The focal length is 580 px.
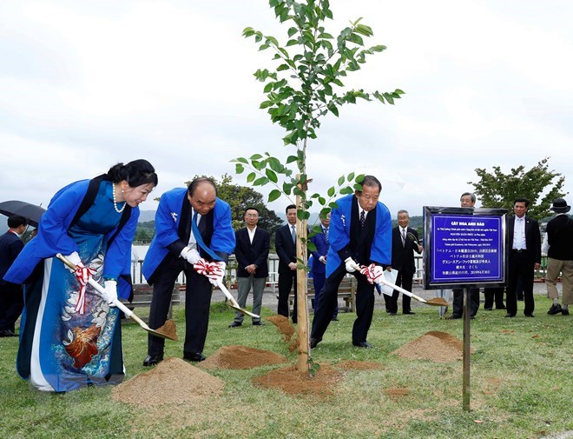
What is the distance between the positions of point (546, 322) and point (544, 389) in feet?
15.4

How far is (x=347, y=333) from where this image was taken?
27.6 ft

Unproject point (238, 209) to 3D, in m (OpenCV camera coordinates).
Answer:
(-2.09, -0.41, 25.02)

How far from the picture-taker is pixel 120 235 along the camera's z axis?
5406 mm

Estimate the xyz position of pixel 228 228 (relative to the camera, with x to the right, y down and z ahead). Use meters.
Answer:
(-0.64, 0.10, 6.39)

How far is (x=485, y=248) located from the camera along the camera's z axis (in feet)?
13.7

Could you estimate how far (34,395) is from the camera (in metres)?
4.76

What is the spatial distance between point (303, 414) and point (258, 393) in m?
0.66

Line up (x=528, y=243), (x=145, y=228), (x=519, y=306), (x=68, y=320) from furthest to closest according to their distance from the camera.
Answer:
(x=145, y=228) → (x=519, y=306) → (x=528, y=243) → (x=68, y=320)

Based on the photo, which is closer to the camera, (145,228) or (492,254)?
(492,254)

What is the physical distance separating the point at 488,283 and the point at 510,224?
21.5 ft

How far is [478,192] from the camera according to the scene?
26.0m

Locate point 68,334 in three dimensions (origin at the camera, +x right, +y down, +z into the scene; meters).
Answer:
(-1.93, 1.01, 5.10)

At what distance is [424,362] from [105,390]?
3.01m

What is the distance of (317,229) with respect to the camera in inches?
193

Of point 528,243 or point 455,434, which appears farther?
point 528,243

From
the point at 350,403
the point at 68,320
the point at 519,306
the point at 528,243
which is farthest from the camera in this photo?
the point at 519,306

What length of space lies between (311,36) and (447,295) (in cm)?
710

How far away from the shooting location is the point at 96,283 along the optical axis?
4.94 meters

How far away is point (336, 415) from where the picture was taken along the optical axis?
4.03 m

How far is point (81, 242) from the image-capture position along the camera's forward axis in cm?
520

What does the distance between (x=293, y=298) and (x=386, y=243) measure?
565cm
